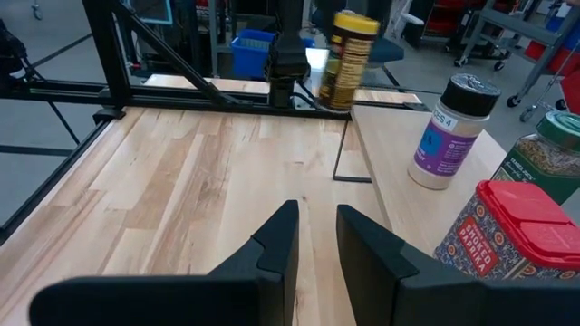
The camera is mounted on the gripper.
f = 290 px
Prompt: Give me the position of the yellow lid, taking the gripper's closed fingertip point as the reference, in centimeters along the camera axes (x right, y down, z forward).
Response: (5.2, -17.3, 20.3)

